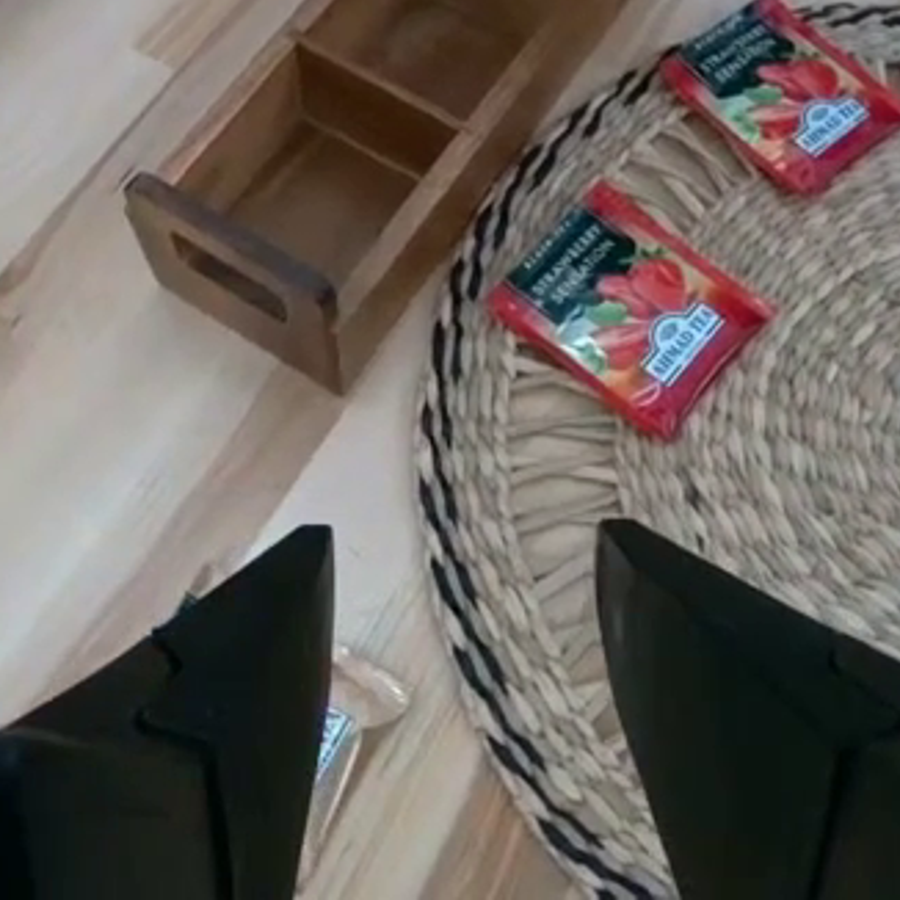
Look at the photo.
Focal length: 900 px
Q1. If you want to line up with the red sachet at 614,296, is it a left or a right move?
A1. right

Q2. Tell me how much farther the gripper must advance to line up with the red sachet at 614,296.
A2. around 20.5 centimetres

